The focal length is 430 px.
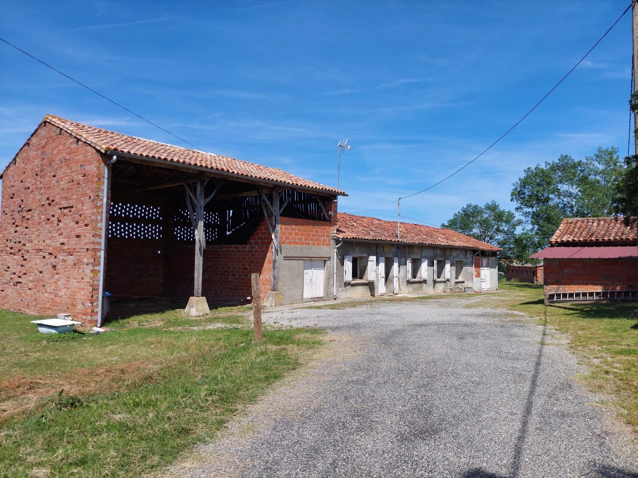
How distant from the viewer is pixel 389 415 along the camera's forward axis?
4.37m

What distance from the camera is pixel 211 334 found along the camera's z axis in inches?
354

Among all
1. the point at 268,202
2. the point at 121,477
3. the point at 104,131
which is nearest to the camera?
the point at 121,477

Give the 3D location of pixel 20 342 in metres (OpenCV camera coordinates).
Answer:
(-5.99, 2.08, 8.61)

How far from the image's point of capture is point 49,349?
7.96m

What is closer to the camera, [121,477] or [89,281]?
[121,477]

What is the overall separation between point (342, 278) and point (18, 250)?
11298 mm

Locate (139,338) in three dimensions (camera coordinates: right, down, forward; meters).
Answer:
(-3.68, 2.04, 8.82)

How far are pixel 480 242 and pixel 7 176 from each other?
26254 millimetres

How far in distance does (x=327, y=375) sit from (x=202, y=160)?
8944 mm

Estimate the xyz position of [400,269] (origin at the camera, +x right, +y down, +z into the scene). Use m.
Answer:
(4.01, 1.48, 21.17)

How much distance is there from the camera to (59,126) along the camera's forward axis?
38.3 ft

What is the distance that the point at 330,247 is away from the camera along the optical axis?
16953 millimetres

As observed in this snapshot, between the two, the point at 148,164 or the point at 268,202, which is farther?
the point at 268,202

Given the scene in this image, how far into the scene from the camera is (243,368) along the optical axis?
6125mm

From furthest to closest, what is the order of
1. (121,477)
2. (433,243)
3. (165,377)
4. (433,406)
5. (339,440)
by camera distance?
(433,243) > (165,377) > (433,406) > (339,440) > (121,477)

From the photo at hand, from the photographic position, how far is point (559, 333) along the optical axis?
9.45m

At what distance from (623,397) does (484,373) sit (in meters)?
1.59

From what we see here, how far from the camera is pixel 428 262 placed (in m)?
23.1

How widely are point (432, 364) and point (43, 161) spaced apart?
12.2 metres

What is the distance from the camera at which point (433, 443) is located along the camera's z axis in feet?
12.2

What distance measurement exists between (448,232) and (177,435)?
27.2m

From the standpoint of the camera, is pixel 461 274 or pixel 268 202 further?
pixel 461 274
